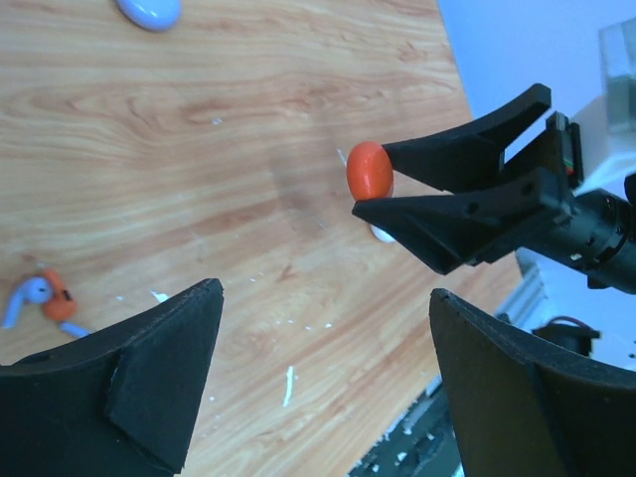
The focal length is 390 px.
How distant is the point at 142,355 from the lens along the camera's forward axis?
0.284ft

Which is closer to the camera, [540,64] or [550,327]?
[550,327]

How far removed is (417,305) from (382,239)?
0.103 m

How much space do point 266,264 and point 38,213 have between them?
173 mm

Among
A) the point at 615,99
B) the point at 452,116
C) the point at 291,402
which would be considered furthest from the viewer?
the point at 452,116

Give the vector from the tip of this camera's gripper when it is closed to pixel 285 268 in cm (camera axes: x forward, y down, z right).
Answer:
(21.6, 0.7, -3.5)

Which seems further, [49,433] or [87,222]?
[87,222]

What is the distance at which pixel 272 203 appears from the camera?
368mm

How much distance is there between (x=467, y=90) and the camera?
2.576ft

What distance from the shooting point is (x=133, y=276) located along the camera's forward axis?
0.274m

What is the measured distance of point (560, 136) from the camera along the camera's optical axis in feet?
0.712

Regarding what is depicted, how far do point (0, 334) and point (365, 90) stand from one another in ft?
1.443

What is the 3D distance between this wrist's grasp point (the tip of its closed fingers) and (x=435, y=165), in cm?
17.9

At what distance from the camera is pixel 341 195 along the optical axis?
43.2 centimetres

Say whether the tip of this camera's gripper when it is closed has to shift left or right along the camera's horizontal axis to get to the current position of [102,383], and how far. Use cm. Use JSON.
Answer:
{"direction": "left", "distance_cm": 4.1}

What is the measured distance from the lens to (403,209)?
25.1cm

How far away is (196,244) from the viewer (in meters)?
0.310

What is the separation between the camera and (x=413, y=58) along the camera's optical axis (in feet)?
1.952

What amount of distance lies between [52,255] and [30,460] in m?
0.225

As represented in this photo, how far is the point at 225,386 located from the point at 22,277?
0.518ft

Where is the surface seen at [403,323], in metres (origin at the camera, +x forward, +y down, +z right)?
(0.469, 0.098, 0.096)

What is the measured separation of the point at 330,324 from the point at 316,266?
0.059 meters

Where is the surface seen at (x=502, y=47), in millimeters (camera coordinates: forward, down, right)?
(720, -365, 334)

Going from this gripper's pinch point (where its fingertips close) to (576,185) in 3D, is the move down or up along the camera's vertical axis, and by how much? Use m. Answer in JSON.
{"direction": "up", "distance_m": 0.049}

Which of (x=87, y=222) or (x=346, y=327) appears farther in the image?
(x=346, y=327)

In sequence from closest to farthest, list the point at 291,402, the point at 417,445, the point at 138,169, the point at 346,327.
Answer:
the point at 138,169 < the point at 291,402 < the point at 346,327 < the point at 417,445

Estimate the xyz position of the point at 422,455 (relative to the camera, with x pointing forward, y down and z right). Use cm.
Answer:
(44.7, 24.8, 11.5)
